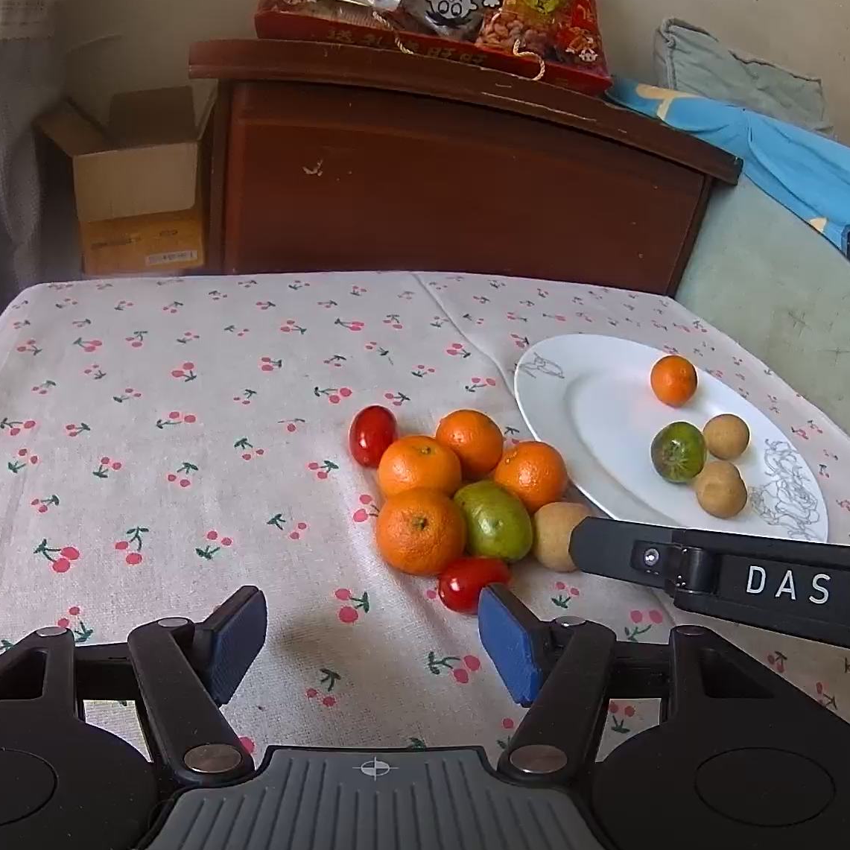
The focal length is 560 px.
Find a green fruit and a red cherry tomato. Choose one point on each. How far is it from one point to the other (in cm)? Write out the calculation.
Green fruit: at (498, 524), depth ≈ 19.4 cm
Red cherry tomato: at (374, 429), depth ≈ 23.2 cm
Gap in the image plane ≈ 5.7 cm
Depth gap = 23.2 - 19.4 = 3.8 cm
Straight-line distance = √(gap in the image plane² + depth gap²) = √(5.7² + 3.8²) = 6.9 cm
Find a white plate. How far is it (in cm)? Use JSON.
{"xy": [585, 395], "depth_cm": 29.8}
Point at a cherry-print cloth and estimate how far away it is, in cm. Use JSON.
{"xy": [138, 453], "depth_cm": 21.9}
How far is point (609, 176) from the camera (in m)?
0.402
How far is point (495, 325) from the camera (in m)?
0.355
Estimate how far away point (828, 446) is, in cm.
31.9
